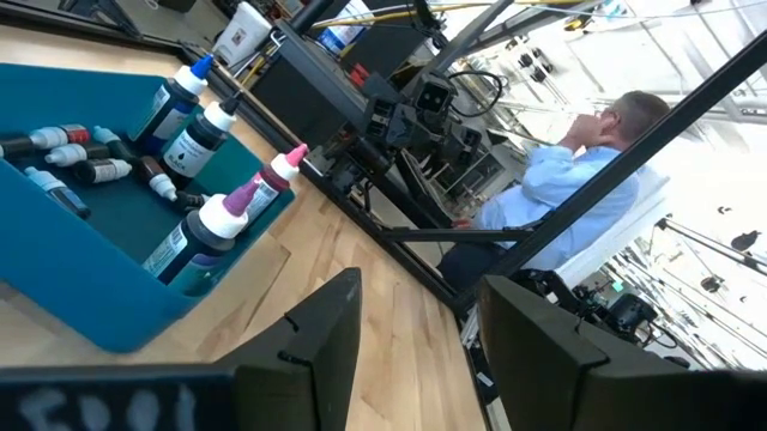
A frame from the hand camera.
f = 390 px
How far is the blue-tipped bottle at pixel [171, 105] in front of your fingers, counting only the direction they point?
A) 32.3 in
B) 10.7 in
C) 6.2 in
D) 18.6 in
B
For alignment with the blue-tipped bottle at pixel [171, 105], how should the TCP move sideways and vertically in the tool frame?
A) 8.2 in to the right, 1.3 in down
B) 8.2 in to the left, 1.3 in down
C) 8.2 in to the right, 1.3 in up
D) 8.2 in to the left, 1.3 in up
D
